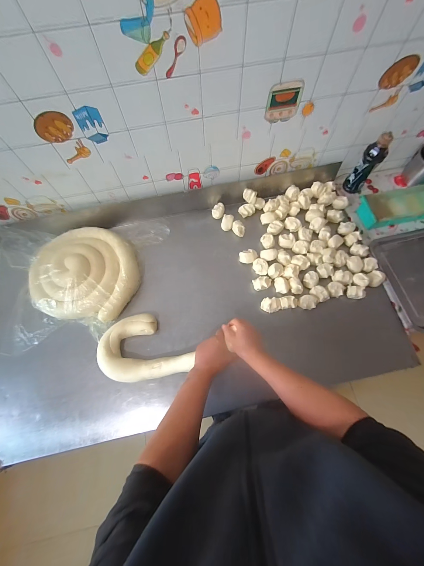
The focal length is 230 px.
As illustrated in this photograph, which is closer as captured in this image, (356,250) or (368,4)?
(368,4)

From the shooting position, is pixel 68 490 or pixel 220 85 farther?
pixel 68 490

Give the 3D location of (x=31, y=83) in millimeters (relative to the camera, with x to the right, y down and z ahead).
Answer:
(-367, -405, 483)

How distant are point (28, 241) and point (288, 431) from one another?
97.9 centimetres

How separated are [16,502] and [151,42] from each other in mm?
2118

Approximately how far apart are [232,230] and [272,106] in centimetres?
37.0

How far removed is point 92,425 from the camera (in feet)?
2.16

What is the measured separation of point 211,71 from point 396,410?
6.425ft

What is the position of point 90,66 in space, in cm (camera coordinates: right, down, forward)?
(-24.4, -43.6, 47.8)

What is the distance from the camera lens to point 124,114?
1.887ft

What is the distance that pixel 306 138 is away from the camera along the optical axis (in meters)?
0.75

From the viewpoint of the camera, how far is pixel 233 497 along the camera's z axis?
254mm

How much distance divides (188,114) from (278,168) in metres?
0.38

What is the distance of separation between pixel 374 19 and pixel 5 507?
243.5 cm

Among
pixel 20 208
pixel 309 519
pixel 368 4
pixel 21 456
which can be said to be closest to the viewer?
pixel 309 519

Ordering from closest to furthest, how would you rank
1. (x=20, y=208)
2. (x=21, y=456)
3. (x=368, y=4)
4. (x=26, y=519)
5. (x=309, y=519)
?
(x=309, y=519) → (x=368, y=4) → (x=21, y=456) → (x=20, y=208) → (x=26, y=519)

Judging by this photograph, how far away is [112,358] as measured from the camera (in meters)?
0.68

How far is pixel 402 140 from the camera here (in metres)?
0.84

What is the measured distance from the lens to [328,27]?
0.50 m

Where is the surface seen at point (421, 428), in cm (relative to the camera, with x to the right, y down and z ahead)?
(129.8, 90.3, 143.7)

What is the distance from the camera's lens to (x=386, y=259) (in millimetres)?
822

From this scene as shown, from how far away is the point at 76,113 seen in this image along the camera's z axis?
1.804 feet

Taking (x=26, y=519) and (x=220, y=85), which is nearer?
(x=220, y=85)
